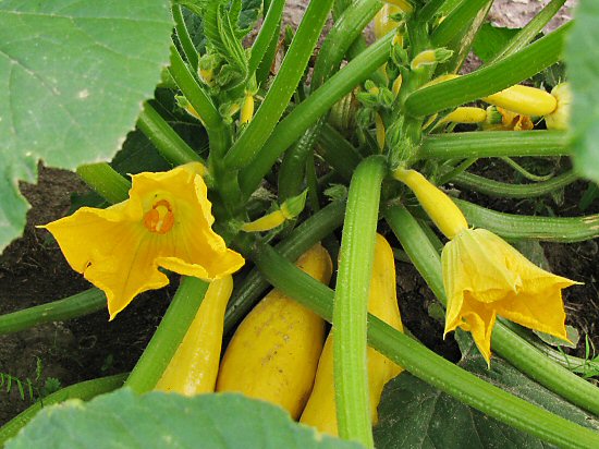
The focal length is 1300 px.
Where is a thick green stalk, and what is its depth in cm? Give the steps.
Location: (490, 76)
Edges: (407, 111), (569, 28)
Size in the image = sqrt((569 - 407)**2 + (111 - 28)**2) = 182 px
True size ~ 15.2 cm
Depth = focal length * true size / size in the image = 1300 * 15.2 / 182 = 108.6 cm
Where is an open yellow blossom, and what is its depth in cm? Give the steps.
Location: (147, 237)
Edges: (64, 256), (212, 221)
Size in the image = sqrt((212 - 64)**2 + (256 - 221)**2) = 152 px
True size ~ 13.0 cm
Depth = focal length * true size / size in the image = 1300 * 13.0 / 152 = 111.2 cm
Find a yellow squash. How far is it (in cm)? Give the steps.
Location: (376, 361)
Edges: (324, 431), (391, 250)
Size in the image = sqrt((391 - 324)**2 + (431 - 250)**2) = 193 px
True size ~ 18.9 cm
Depth = focal length * true size / size in the image = 1300 * 18.9 / 193 = 127.3 cm
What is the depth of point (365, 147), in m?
1.391
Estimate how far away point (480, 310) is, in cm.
108.4
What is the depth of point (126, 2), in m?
0.958
